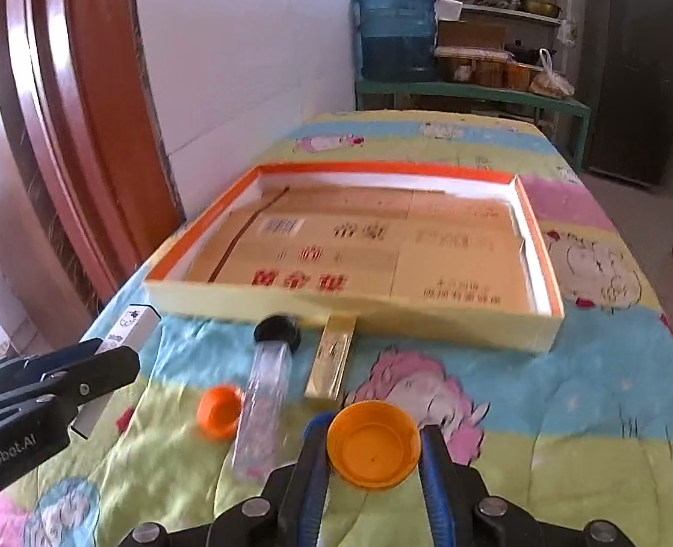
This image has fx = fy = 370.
For this image, determine the depth of the surface at (192, 438). Answer in a sentence. The depth is 0.188 meters.
How far does the surface at (587, 151) lie from the point of view of this shot? Answer in a sentence. It's roughly 1.765 meters from the lens.
Measure how far the surface at (160, 482) and the surface at (203, 439) are from each other. Answer in a sentence. It comes to 0.038 meters.
